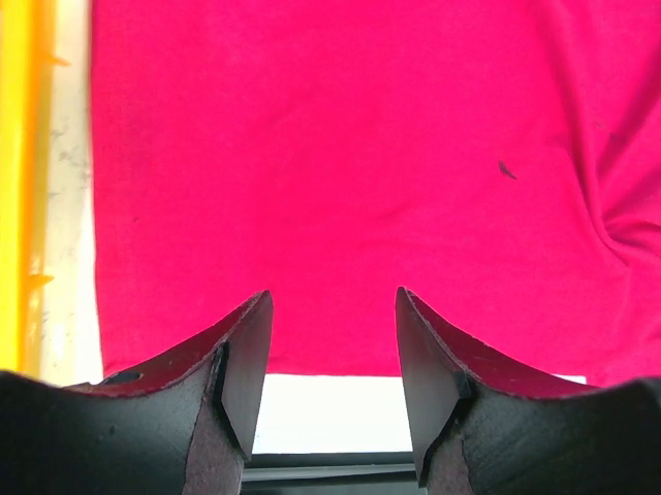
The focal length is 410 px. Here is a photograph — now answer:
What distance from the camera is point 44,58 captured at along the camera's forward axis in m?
0.218

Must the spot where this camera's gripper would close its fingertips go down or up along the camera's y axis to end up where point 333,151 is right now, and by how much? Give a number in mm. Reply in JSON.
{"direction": "up", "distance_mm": 85}

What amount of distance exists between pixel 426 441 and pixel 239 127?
0.220 meters

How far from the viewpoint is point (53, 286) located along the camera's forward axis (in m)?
0.256

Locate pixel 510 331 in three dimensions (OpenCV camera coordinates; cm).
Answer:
(14.7, 7.0, 34.0)

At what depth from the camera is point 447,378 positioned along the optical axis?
0.078 meters

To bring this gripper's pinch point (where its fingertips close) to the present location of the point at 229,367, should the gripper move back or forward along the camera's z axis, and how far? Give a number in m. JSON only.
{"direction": "back", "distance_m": 0.059}

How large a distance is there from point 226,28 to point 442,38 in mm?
142

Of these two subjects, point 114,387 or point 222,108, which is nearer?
point 114,387

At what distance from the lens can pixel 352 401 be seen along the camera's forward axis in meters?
0.323

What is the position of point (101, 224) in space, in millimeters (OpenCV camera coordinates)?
(-148, -16, 254)

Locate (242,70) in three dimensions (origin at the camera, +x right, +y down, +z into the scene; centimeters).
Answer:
(-5.9, -11.1, 25.1)

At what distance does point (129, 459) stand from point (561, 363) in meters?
0.389

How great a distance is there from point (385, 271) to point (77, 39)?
0.241 metres

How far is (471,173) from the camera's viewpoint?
29.9cm

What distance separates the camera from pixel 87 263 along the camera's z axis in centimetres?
25.7

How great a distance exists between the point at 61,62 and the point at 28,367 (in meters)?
0.182

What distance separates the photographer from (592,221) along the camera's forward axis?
332mm

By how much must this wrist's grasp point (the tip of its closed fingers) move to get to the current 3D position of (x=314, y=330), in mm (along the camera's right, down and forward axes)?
(-15, 42, 152)

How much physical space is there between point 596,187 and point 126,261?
356mm

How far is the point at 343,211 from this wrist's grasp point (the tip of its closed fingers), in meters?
0.143

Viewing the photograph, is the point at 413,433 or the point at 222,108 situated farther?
the point at 222,108

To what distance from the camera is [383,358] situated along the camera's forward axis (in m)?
0.320

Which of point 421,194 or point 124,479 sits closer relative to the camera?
point 124,479

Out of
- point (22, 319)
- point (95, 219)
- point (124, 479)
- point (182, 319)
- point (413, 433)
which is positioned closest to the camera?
point (124, 479)

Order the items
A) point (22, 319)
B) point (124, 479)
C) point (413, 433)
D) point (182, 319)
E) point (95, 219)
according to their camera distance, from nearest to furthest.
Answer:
point (124, 479) → point (413, 433) → point (22, 319) → point (95, 219) → point (182, 319)

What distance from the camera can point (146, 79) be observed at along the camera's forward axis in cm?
24.1
